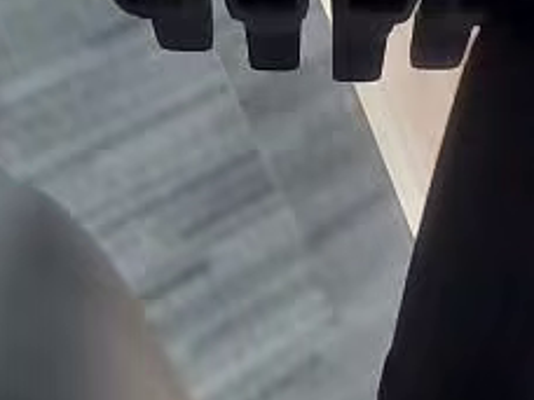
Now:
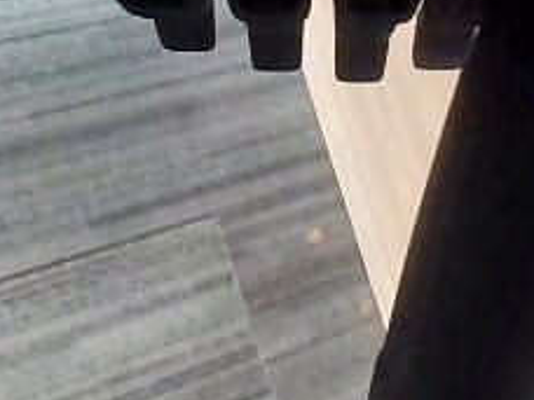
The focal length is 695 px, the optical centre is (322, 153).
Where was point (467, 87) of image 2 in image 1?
on the gripper
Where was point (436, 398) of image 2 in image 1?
on the gripper
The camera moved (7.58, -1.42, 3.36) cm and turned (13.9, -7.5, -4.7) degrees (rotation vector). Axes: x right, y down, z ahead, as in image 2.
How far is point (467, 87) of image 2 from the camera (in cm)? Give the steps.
Same point in image 1: it moves with the camera, so can't triangulate
Depth ~ 5.4 cm
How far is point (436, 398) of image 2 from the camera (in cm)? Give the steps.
Same point in image 1: it moves with the camera, so can't triangulate
Depth ~ 5.8 cm
